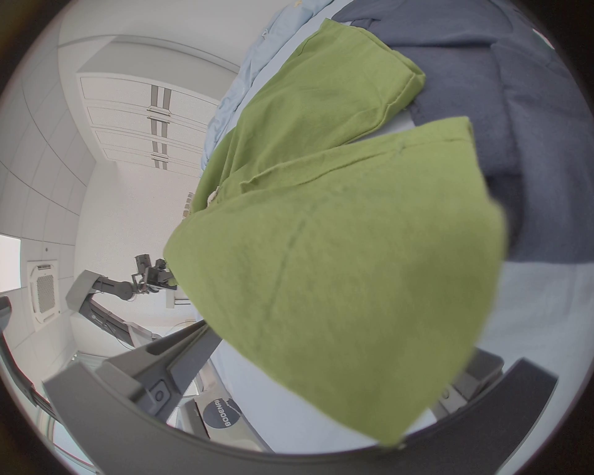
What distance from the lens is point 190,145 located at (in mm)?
1444

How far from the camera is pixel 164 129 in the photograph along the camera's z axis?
112.1cm

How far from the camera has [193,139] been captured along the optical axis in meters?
1.362

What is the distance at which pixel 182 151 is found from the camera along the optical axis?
151.5 cm

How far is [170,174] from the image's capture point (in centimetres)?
191.9

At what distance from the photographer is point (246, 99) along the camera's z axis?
42.4 centimetres

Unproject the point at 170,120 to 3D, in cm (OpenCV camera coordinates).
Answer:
(-117.4, -109.7, 103.9)

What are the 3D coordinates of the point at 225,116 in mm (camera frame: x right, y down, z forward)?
(-340, -587, 623)

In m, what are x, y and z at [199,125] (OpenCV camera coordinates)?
(-0.913, -1.066, 1.178)

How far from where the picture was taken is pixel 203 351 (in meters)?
0.061

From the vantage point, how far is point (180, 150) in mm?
1485

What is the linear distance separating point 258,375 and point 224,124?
3.086 ft

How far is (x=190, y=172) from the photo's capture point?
197.2 centimetres

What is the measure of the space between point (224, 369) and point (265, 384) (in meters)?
0.173
